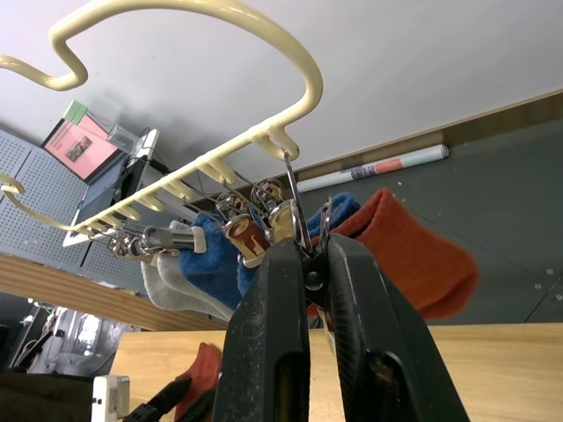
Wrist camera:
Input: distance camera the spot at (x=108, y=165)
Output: I'd estimate 135.4 centimeters.
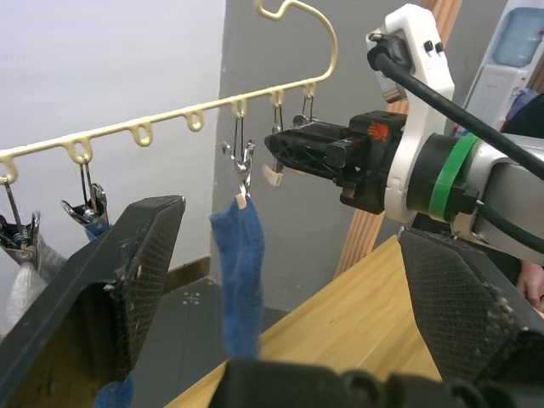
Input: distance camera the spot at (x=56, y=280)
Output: I'd estimate 6.2 centimeters.
